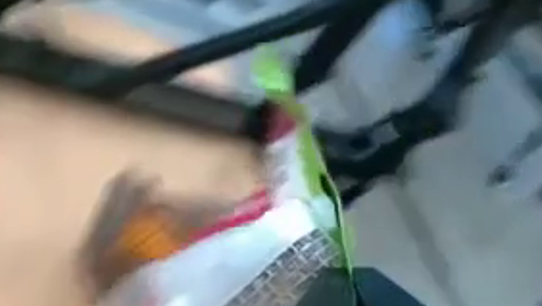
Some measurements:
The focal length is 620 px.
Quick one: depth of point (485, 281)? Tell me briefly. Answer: 2.73m, roughly.
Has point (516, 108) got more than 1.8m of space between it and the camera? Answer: Yep.
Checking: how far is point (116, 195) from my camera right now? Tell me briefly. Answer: Point (116, 195) sits about 0.52m away.
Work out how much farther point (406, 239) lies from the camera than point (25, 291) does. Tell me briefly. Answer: by 2.07m
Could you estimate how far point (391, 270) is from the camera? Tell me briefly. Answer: That's 2.36m.
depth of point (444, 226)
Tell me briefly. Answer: The camera is 2.86m from point (444, 226).
